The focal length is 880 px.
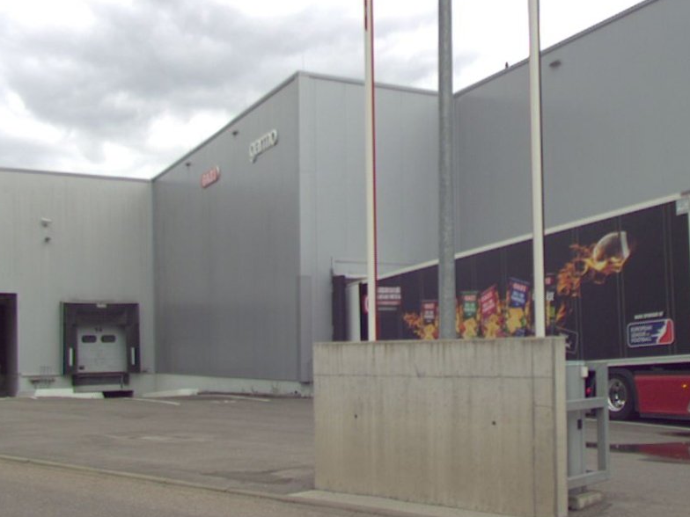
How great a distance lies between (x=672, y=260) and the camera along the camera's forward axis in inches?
595

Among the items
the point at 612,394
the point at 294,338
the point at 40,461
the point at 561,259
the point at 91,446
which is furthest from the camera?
the point at 294,338

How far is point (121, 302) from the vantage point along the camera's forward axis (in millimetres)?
41384

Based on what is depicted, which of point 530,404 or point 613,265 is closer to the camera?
point 530,404

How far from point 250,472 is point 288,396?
1597cm

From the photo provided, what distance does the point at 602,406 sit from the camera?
24.0ft

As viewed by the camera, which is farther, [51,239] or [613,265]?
[51,239]

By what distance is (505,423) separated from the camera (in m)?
6.96

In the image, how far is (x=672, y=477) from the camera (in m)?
8.79

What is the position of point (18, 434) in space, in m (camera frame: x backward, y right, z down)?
(-15.62, -5.79, 3.06)

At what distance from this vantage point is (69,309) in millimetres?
39811

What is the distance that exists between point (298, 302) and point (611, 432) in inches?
751

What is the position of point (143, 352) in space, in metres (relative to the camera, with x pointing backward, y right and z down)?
(-41.63, -9.47, 4.33)

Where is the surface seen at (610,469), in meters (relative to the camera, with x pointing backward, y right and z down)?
(-7.30, 2.27, 1.75)

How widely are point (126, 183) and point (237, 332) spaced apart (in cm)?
1441

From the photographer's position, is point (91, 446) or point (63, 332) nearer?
point (91, 446)

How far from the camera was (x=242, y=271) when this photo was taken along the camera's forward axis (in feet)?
101

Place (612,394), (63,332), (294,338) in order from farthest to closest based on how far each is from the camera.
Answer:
(63,332) → (294,338) → (612,394)

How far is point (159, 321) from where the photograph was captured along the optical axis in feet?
132

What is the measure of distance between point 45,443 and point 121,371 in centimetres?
2805

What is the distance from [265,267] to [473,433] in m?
21.9

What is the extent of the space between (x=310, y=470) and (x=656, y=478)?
12.4 feet

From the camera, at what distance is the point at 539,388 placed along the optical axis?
6.82 m
